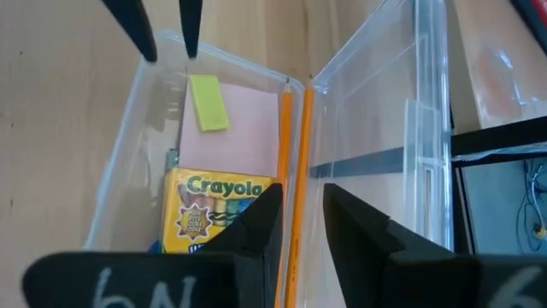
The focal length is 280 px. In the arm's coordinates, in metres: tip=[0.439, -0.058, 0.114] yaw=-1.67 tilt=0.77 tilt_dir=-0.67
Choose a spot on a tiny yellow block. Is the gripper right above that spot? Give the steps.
Tiny yellow block: pixel (208, 102)
Going straight down, the gripper lands at: (212, 214)
Error right in the picture ≈ -0.013 m
Error up in the picture ≈ 0.087 m
Picture right, in the arm's axes = (cos(yaw), sin(yaw)) = (cos(-1.67), sin(-1.67)) = (-0.099, -0.995)
Picture up, in the arm's axes = (-sin(yaw), cos(yaw)) = (0.995, -0.099)
Move = error right · picture right + error up · picture up = -0.013 · (-0.099, -0.995) + 0.087 · (0.995, -0.099) = (0.088, 0.004) m
Target = tip + move = (0.439, -0.058) + (0.088, 0.004) = (0.527, -0.054) m
Length of the move = √(0.088² + 0.004²) = 0.088 m
Lined up (within 0.02 m)? 0.088 ≥ 0.02, so no
